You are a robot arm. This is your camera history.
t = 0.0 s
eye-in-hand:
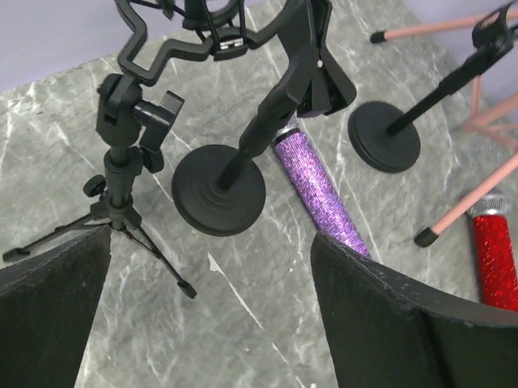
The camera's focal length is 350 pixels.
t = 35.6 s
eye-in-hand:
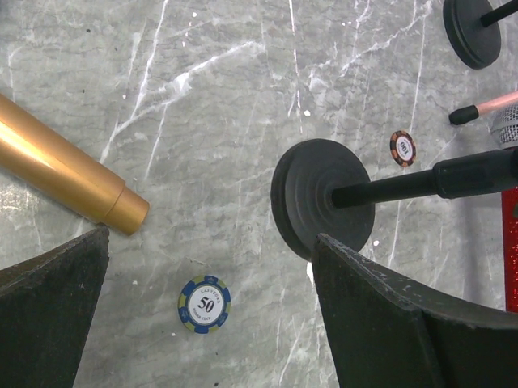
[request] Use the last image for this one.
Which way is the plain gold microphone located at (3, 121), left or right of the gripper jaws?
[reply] I'm going with left.
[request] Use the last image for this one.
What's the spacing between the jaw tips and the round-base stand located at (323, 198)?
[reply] The round-base stand located at (323, 198) is 16.6 centimetres away.
